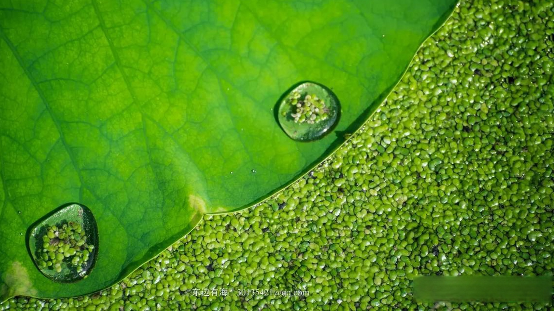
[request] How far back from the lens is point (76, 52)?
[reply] Looks like 0.171m.
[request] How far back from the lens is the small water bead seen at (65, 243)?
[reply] Looks like 0.193m.
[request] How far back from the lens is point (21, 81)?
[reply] Looks like 0.169m.
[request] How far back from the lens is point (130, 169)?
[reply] Looks like 0.179m.
